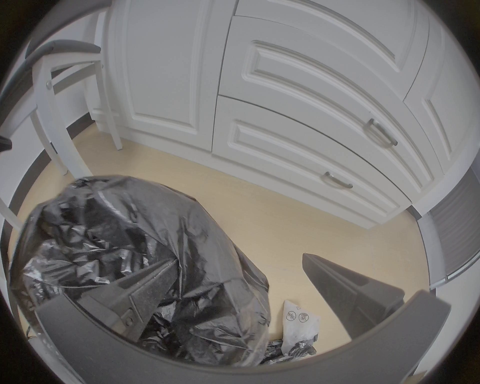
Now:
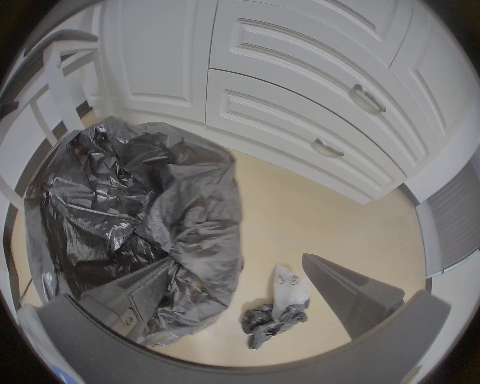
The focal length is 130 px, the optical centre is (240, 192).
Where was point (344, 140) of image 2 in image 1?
[353, 172]
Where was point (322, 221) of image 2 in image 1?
[328, 251]
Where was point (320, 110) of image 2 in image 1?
[332, 143]
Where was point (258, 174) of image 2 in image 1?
[265, 206]
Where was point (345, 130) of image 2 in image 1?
[354, 163]
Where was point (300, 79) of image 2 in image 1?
[314, 113]
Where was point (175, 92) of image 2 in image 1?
[180, 118]
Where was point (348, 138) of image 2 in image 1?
[357, 170]
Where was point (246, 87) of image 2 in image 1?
[257, 118]
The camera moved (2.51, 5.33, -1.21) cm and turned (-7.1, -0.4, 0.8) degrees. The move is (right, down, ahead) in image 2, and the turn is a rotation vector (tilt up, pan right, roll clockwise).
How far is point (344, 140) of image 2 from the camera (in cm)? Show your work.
Same point in image 1: (353, 172)
Lens distortion: too large to triangulate
Depth ≈ 30.3 cm
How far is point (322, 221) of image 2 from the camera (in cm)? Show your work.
Same point in image 1: (328, 251)
Lens distortion: too large to triangulate
Depth ≈ 40.6 cm
